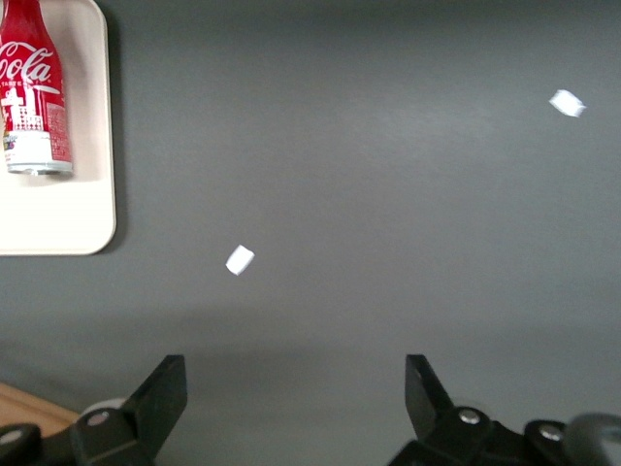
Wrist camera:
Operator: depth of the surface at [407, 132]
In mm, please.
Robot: 391 mm
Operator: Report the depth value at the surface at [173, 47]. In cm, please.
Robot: 39 cm
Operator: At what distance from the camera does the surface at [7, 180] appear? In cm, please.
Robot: 39 cm
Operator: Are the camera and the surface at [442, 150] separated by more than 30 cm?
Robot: yes
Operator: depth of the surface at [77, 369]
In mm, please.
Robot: 402 mm
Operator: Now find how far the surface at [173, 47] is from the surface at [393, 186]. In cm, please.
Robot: 27 cm
